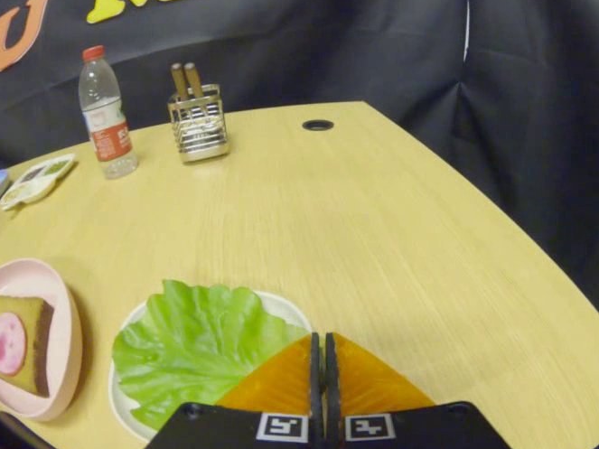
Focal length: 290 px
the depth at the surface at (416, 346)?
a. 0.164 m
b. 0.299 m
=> a. 0.164 m
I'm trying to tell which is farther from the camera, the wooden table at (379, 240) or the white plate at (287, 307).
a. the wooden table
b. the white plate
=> a. the wooden table
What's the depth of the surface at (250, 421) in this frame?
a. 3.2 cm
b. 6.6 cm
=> b. 6.6 cm
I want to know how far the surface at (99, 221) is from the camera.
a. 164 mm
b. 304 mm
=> b. 304 mm
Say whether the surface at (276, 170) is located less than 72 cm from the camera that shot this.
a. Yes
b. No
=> a. Yes
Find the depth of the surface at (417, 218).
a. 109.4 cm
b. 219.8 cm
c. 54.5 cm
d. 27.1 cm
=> d. 27.1 cm
